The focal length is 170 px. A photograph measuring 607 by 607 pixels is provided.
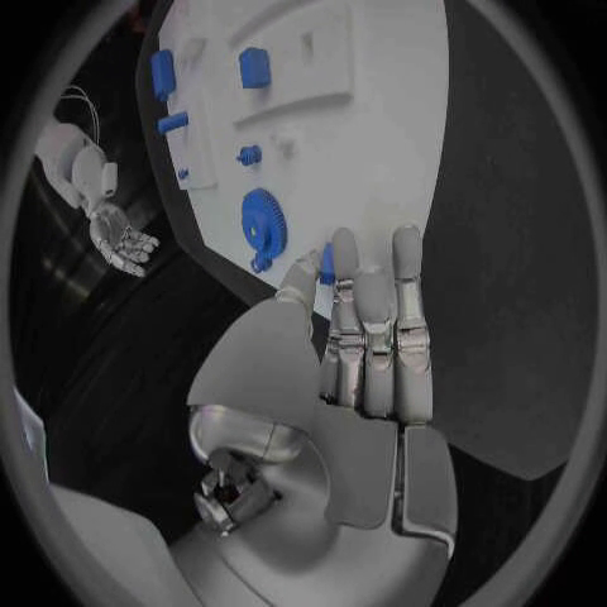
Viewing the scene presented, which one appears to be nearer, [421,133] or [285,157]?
[421,133]

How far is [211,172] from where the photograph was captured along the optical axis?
18.4 centimetres

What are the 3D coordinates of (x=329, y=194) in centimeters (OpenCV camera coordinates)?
(1.8, -6.7, 12.0)

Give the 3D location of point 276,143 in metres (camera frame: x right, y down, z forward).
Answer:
(-0.024, -0.107, 0.119)

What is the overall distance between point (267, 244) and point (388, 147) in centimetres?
13.3

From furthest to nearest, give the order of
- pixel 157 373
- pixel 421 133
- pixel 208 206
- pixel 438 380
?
pixel 157 373
pixel 208 206
pixel 438 380
pixel 421 133

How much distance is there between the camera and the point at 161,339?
28.78 inches

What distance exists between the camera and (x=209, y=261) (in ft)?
1.341

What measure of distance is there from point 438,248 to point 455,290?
30 mm

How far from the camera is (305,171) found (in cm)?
12.1

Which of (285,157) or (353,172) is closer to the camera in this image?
(353,172)

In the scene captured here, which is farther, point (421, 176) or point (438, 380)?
point (438, 380)

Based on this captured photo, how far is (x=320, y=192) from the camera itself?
4.89 inches

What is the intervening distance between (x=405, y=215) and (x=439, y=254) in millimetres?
33

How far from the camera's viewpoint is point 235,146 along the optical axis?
14.3 centimetres

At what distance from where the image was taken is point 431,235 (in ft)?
0.310

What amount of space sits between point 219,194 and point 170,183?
0.324 m

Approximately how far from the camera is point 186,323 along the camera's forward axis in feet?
2.750

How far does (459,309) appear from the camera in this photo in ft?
0.334

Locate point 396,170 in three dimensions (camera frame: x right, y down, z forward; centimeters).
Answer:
(5.5, -6.5, 8.4)

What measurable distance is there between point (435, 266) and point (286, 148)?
13.3 centimetres

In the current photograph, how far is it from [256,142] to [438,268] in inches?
6.80

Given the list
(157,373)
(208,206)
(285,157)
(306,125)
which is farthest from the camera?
(157,373)
